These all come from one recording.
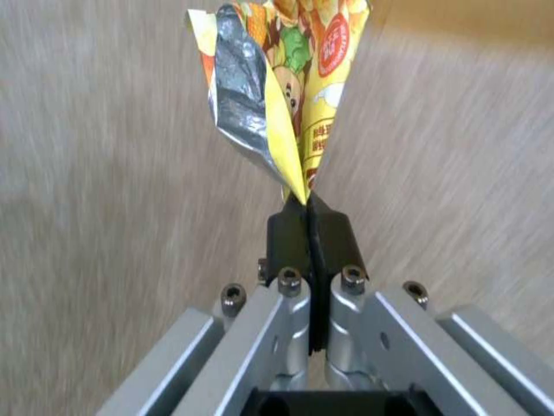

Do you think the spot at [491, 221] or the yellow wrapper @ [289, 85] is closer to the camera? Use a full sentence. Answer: Weighing the spot at [491, 221] against the yellow wrapper @ [289, 85] for camera distance, the nearer is the yellow wrapper @ [289, 85].
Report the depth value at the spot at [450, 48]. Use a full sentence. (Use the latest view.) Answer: The depth of the spot at [450, 48] is 31.1 cm.
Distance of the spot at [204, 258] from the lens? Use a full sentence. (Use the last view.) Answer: The spot at [204, 258] has a depth from the camera of 19.9 cm.
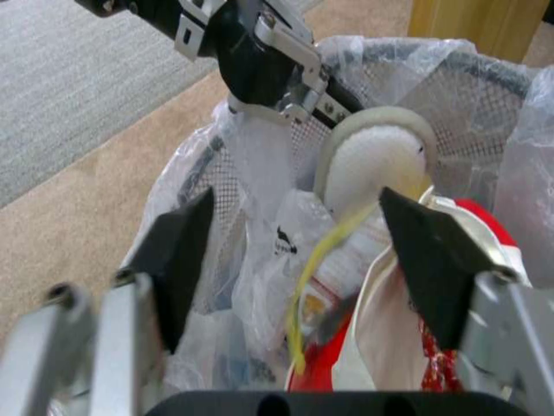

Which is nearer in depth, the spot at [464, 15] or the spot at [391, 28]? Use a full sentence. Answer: In the comparison between the spot at [464, 15] and the spot at [391, 28], the closer to the camera is the spot at [464, 15].
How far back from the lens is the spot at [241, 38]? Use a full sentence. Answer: The spot at [241, 38] is at a depth of 12.7 cm.
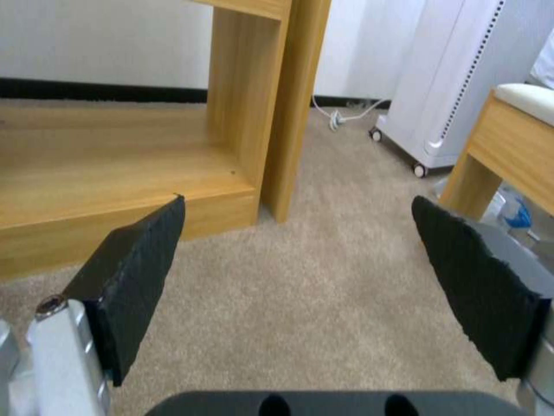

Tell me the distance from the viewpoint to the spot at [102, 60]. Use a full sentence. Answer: As far as I can tell, the spot at [102, 60] is 96.8 cm from the camera.
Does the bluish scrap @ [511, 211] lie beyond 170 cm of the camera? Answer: no
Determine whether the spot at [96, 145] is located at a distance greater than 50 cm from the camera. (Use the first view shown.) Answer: no
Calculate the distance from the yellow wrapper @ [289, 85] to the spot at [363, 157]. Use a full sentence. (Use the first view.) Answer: Measured point to point, the yellow wrapper @ [289, 85] and the spot at [363, 157] are 13.7 cm apart.
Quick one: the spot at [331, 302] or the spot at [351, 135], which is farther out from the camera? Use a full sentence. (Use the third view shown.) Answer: Of the spot at [351, 135] and the spot at [331, 302], the more distant from the viewpoint is the spot at [351, 135].
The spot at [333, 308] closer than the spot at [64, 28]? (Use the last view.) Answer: yes
